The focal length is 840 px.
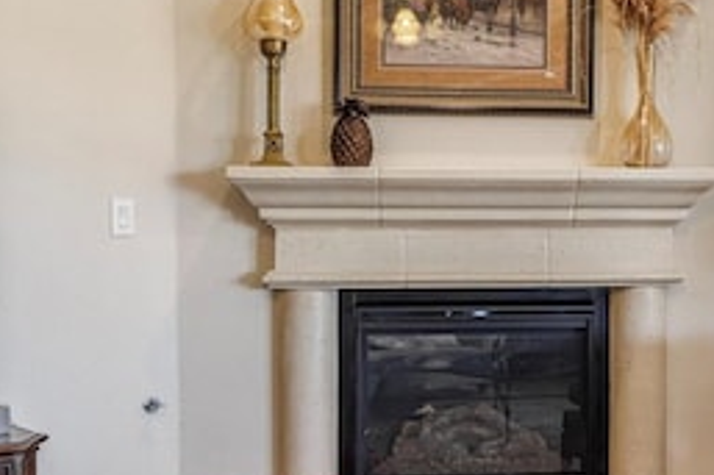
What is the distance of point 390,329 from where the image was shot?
111 inches

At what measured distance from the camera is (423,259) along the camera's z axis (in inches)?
108

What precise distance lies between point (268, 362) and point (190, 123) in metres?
0.83

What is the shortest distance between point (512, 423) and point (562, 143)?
98 centimetres

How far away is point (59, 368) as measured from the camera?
266 centimetres

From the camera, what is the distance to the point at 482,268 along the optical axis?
8.96 ft

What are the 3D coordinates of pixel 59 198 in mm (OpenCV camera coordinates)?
(-868, -115, 2659)

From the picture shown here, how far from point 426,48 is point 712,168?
104 cm

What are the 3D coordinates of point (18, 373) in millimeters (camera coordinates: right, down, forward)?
(-963, 396, 2598)

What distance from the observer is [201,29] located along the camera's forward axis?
2.86 meters

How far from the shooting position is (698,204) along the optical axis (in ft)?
9.01

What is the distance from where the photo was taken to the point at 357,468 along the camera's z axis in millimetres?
2827

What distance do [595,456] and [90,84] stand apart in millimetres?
2022

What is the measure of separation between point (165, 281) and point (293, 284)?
16.7 inches

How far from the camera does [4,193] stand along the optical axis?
257cm

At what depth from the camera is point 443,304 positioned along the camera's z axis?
279cm

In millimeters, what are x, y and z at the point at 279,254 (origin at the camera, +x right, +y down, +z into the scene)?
(-236, 54, 2769)

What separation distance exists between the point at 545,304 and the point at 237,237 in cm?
105
